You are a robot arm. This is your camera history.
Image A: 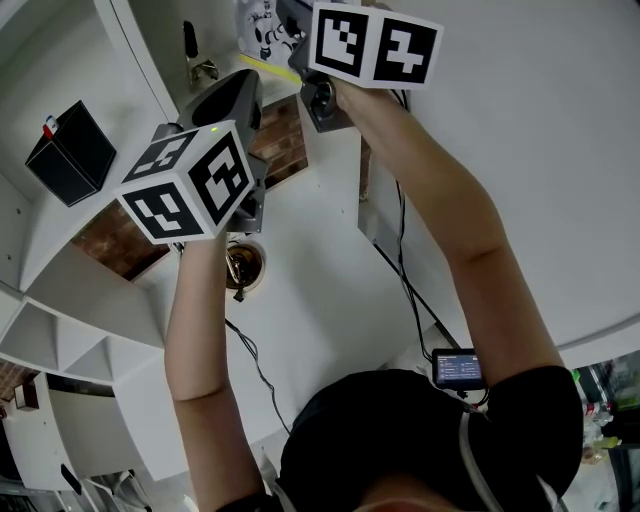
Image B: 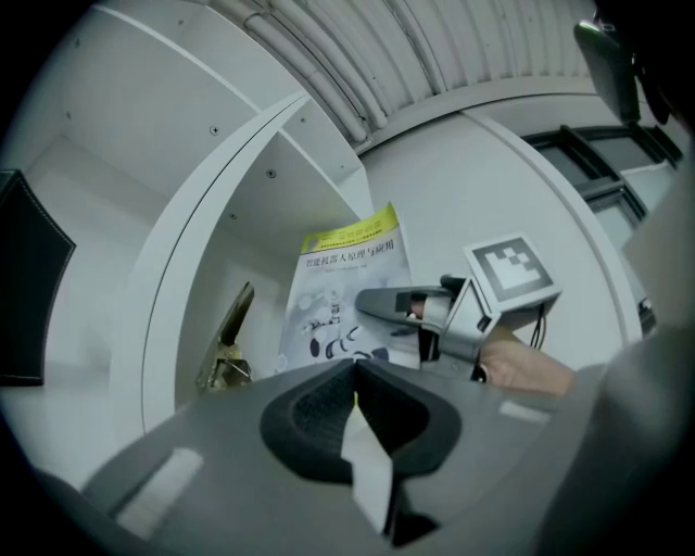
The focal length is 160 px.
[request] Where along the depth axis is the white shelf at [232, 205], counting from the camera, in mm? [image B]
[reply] About 241 millimetres.
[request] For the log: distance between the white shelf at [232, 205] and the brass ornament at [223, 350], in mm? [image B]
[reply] About 244 millimetres.
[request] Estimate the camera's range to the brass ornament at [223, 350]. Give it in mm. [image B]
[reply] About 131 millimetres.
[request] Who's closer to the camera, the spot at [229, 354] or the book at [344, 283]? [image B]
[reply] The spot at [229, 354].
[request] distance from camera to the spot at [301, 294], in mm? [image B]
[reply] About 248 millimetres.
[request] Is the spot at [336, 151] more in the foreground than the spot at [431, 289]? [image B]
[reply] No.
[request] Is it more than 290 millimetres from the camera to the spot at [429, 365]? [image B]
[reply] No.
